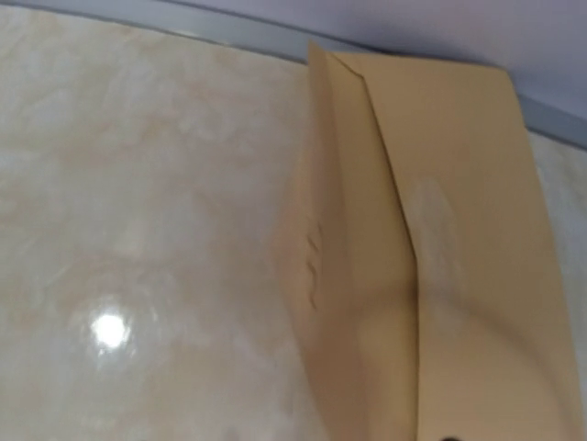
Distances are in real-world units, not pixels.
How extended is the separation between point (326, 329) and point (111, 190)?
0.109 meters

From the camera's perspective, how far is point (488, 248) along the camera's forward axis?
0.213 m

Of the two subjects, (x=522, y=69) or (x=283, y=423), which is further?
(x=522, y=69)

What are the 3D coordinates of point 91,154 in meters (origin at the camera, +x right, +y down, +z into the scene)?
(-0.088, -0.029, 0.199)

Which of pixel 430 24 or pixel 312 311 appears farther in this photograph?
pixel 430 24

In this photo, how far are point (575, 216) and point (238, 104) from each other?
7.39 inches

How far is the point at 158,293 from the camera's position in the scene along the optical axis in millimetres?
185

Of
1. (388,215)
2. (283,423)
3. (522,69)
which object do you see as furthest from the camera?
(522,69)

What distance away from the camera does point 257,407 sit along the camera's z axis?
177 millimetres

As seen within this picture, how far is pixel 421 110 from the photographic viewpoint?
0.738 ft

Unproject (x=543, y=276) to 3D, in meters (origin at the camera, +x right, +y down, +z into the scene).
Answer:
(0.126, 0.027, 0.214)

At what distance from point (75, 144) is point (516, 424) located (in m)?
0.237

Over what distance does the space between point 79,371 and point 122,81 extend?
0.436 ft

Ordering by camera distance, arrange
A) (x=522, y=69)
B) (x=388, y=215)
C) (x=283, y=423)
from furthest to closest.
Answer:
(x=522, y=69)
(x=388, y=215)
(x=283, y=423)

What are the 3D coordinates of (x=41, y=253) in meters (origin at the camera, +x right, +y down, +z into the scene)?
(-0.103, 0.013, 0.182)

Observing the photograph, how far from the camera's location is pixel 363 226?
20.4cm

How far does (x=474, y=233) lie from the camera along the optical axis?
21.5cm

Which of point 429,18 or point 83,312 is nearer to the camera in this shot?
point 83,312

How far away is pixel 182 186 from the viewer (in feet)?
0.659

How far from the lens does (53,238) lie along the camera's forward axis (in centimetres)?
18.5

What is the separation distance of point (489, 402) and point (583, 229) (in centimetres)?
11.1

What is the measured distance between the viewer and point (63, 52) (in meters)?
0.212

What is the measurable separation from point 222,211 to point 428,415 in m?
0.124
